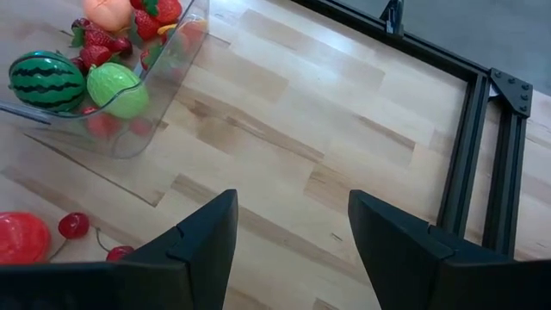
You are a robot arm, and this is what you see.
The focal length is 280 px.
Q1. If the photo were flipped vertically, which side would the toy watermelon at 46,78 be on, left or right?
1) left
2) right
A1. 1)

Q2. With scissors working up from the picture's bottom, which of the toy watermelon at 46,78 or the red fruit at 73,225 do they reach first?
1) the toy watermelon
2) the red fruit
A2. 2)

